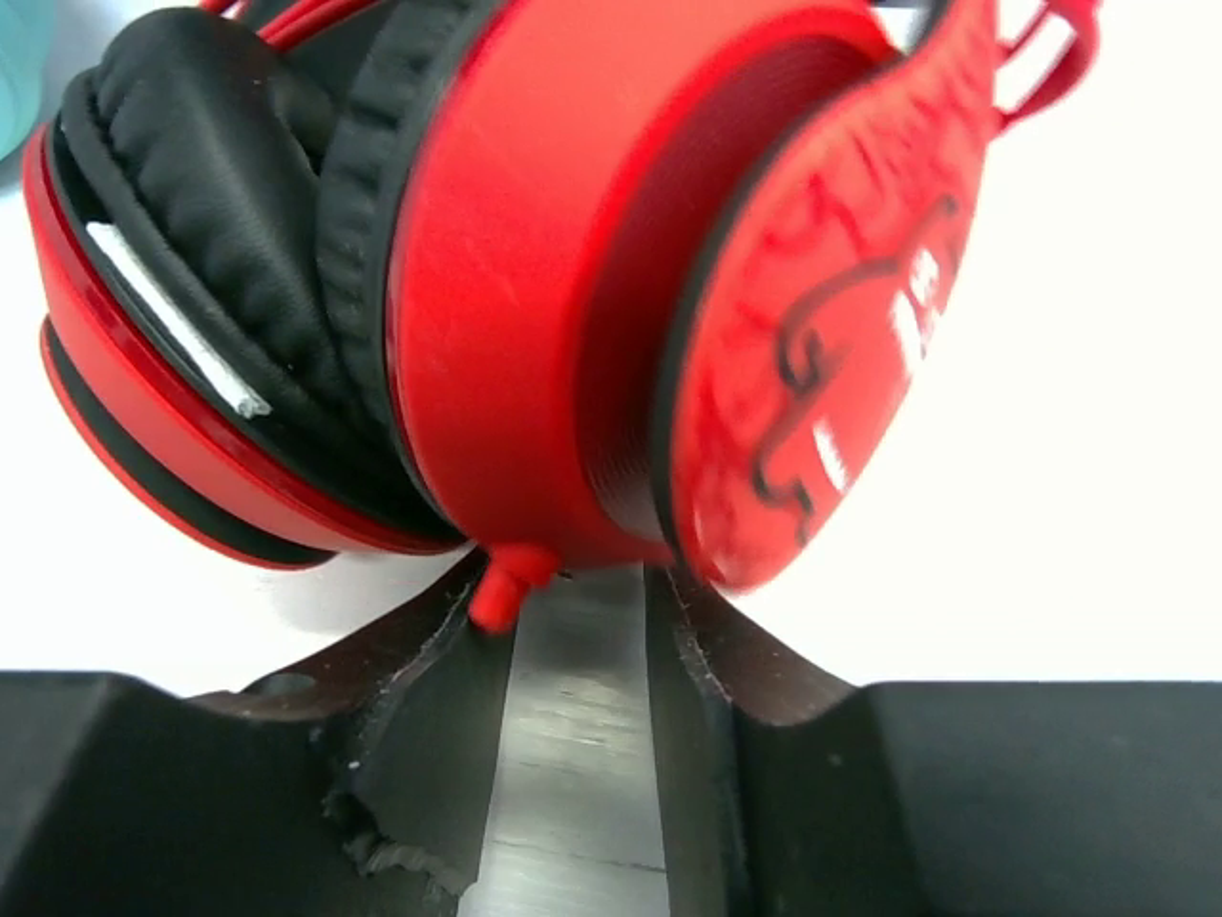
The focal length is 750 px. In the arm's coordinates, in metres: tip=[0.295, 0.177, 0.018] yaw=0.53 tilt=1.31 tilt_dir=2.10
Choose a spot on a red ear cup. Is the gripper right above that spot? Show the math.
Red ear cup: at (573, 287)
Where the gripper would land: (580, 552)
Gap right in the picture ~ 0.002 m
Gap up in the picture ~ 0.000 m
Picture right, in the arm's axes = (cos(yaw), sin(yaw)) = (cos(0.53), sin(0.53)) = (0.863, 0.506)
Picture up, in the arm's axes = (-sin(yaw), cos(yaw)) = (-0.506, 0.863)
Move = gap right * picture right + gap up * picture up = 0.002 * (0.863, 0.506) + 0.000 * (-0.506, 0.863) = (0.002, 0.001) m
Target = tip + move = (0.295, 0.177) + (0.002, 0.001) = (0.297, 0.178) m
Distance to move = sqrt(0.002**2 + 0.001**2) = 0.002 m
Lined up (within 0.02 m)? 0.002 < 0.02, so yes
